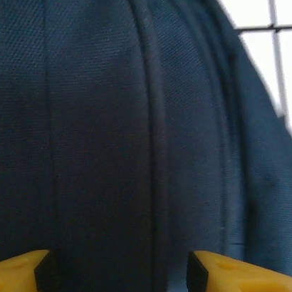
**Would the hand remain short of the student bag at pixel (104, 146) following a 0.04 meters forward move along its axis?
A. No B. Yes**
A. No

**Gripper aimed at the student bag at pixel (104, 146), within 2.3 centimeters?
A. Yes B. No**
B. No

